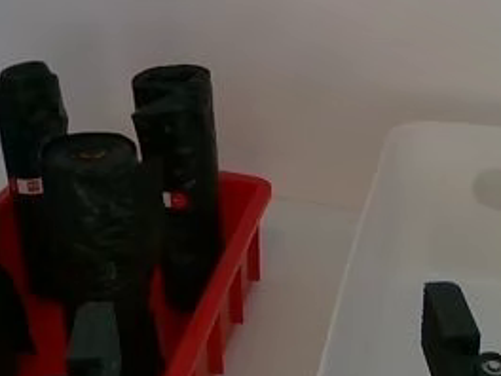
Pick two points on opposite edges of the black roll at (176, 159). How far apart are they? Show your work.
True size ≈ 15.8 cm
Edges: (169, 67), (189, 310)
Apparent size = √((189 − 169)² + (310 − 67)²) = 244 px
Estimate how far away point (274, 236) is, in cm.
57.9
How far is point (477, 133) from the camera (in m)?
0.487
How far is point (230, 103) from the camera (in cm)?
61.2
